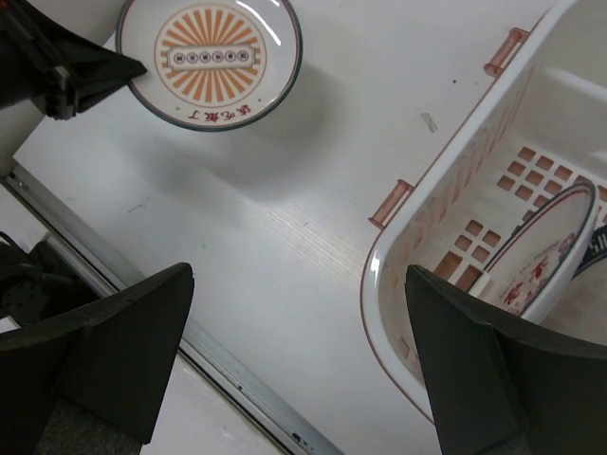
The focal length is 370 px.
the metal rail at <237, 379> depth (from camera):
44.6 cm
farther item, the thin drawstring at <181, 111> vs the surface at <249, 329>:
no thin drawstring in view
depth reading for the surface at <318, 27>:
55.0 cm
